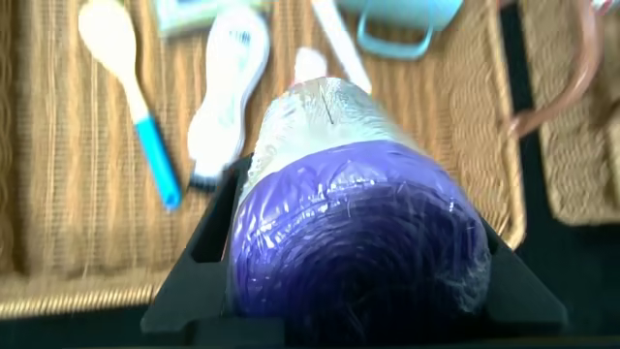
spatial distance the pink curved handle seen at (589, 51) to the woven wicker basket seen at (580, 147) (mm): 128
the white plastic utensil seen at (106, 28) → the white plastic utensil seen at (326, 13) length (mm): 187
